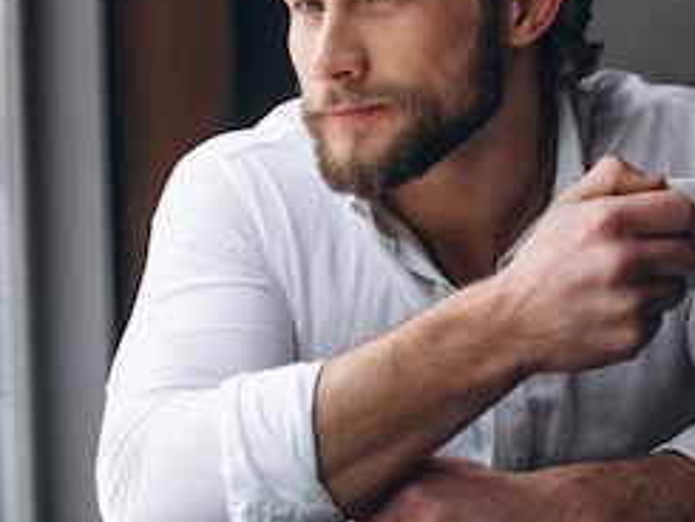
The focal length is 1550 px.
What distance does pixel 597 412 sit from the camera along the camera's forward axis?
1614 mm

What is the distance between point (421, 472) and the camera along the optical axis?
121cm

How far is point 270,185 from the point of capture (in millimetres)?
1582

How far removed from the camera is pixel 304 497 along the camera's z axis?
47.8 inches

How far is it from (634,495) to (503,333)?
167 millimetres

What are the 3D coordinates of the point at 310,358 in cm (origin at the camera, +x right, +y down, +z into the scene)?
(-4, 10, 158)

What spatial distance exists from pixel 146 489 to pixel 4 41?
112 centimetres

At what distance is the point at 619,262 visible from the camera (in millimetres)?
1153

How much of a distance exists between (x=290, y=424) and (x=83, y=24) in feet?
3.87

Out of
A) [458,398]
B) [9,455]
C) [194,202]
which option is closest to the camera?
[458,398]

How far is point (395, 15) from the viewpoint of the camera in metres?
1.70

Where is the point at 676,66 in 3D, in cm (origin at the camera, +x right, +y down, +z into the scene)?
(110, -65, 525)

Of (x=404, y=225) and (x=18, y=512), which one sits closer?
(x=404, y=225)

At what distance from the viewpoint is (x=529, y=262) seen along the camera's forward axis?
121 centimetres

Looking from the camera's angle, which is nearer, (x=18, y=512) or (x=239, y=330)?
(x=239, y=330)

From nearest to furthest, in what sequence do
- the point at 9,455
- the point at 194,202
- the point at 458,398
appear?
the point at 458,398 → the point at 194,202 → the point at 9,455

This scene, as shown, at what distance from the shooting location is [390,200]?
5.43ft

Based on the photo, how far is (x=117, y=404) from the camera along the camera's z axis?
4.42 feet

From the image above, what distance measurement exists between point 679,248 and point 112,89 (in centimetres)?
133

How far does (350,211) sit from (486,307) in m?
0.40

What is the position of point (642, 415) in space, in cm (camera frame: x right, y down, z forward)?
(30, 16, 163)

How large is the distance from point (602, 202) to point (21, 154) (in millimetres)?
1258
